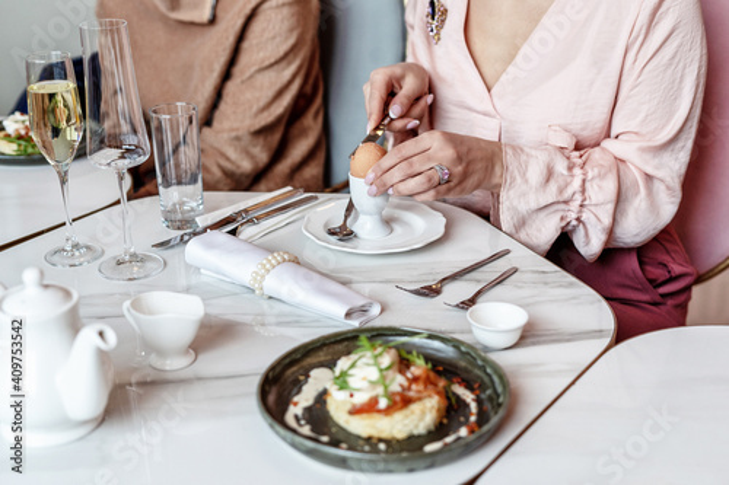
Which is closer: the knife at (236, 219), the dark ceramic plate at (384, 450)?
The dark ceramic plate

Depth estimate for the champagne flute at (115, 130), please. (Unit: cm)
116.8 centimetres

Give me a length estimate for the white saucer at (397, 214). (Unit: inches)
5.9 inches

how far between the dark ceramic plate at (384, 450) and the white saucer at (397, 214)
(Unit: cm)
44.1 centimetres

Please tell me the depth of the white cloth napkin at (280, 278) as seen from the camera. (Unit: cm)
112.1 centimetres

